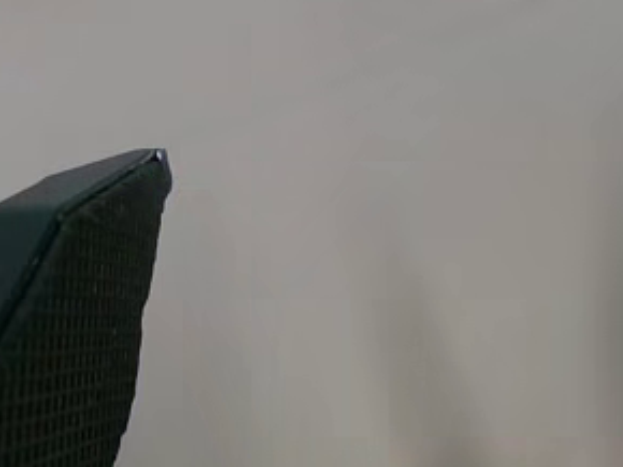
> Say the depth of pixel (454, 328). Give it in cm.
around 22.4 centimeters
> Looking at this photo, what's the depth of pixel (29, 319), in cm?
around 6.8 centimeters
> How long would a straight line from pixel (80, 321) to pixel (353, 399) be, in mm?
around 144 millimeters
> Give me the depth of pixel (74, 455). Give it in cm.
around 7.6 centimeters
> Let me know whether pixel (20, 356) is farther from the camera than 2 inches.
yes
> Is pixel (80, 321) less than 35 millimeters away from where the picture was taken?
no
